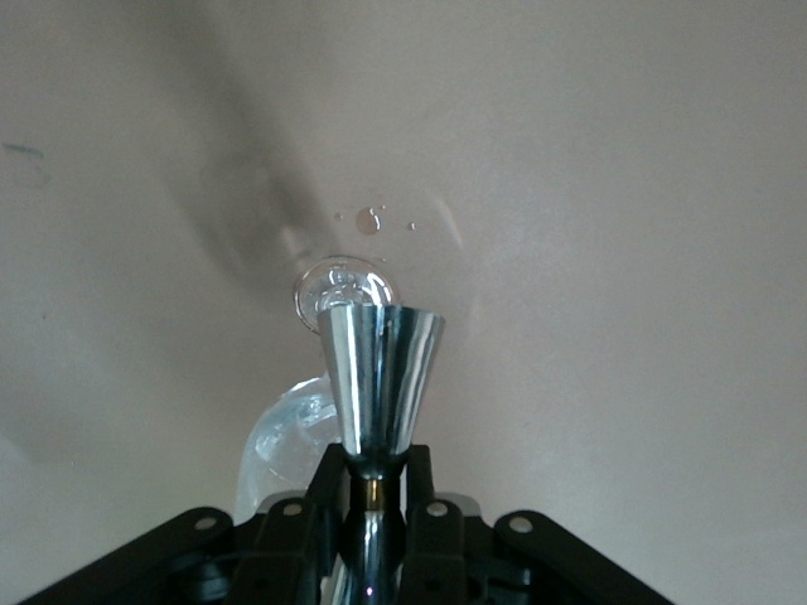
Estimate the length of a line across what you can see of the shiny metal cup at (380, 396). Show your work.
True span ~ 5.1 cm
Opposite edges: (380, 306), (380, 478)
Span in the image = 478 - 306 = 172 px
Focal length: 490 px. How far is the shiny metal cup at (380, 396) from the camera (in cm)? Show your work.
Distance from the camera = focal length * true span / span in the image = 490 * 5.1 / 172 = 14.5 cm
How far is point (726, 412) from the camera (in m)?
0.430
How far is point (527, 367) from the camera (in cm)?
38.8
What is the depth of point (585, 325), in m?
0.367
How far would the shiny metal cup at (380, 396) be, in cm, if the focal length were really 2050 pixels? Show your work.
Distance from the camera = focal length * true span / span in the image = 2050 * 5.1 / 172 = 60.8 cm
